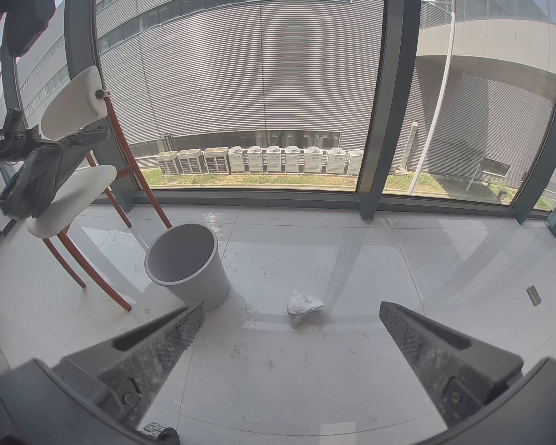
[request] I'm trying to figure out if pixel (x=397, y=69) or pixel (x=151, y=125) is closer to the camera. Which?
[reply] pixel (x=397, y=69)
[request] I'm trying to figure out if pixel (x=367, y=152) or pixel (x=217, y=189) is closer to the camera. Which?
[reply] pixel (x=367, y=152)
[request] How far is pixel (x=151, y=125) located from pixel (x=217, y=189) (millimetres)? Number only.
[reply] 532
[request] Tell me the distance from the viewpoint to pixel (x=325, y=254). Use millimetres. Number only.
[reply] 762
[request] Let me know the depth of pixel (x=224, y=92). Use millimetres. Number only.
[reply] 716
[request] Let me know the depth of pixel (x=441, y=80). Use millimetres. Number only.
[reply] 514
